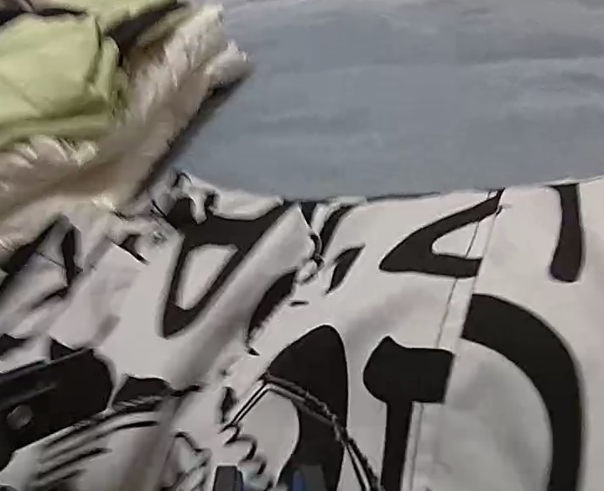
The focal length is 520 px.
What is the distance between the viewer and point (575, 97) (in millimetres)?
312

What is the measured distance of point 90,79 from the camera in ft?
1.039

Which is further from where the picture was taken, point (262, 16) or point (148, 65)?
point (262, 16)

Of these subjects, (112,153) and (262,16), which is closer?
(112,153)

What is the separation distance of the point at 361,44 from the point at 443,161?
0.767ft

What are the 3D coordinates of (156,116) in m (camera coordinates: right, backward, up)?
(-0.105, -0.365, 0.099)

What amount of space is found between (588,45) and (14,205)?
46.5cm

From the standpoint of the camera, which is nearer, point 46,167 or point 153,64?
point 46,167

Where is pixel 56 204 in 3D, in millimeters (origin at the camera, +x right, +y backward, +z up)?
(-162, -317, 33)

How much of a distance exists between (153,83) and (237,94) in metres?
0.105

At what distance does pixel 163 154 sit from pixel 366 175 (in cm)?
17.4

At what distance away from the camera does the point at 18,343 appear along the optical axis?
0.231 meters

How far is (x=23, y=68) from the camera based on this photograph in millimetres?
340

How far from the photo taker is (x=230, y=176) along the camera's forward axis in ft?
1.170

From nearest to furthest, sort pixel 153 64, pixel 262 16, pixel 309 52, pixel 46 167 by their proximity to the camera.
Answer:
pixel 46 167
pixel 153 64
pixel 309 52
pixel 262 16

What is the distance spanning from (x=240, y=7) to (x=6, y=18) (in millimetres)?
771

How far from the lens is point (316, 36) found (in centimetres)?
52.3

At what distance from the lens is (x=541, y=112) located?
307mm

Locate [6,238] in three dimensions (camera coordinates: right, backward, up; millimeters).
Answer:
(-215, -335, 14)

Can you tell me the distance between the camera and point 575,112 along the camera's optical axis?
11.75 inches

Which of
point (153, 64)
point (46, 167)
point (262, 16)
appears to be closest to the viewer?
point (46, 167)

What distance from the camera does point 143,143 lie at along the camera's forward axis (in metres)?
0.361

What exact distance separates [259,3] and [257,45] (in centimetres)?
21.8
